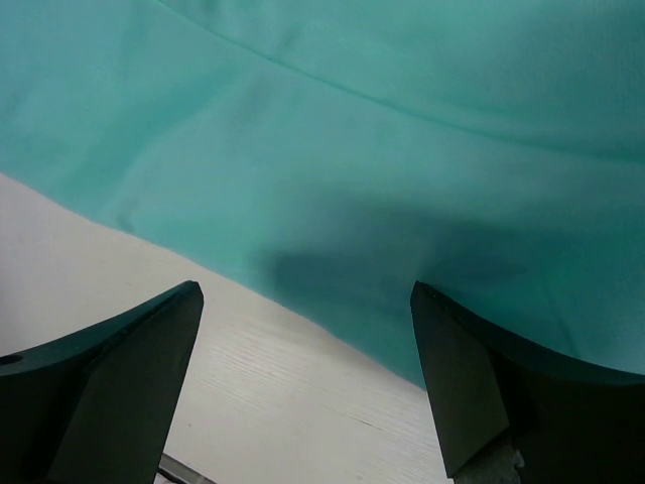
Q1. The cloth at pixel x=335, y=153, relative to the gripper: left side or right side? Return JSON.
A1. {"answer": "right"}

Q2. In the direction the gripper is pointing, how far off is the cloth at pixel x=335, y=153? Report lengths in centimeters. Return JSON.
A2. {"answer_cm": 4.5}

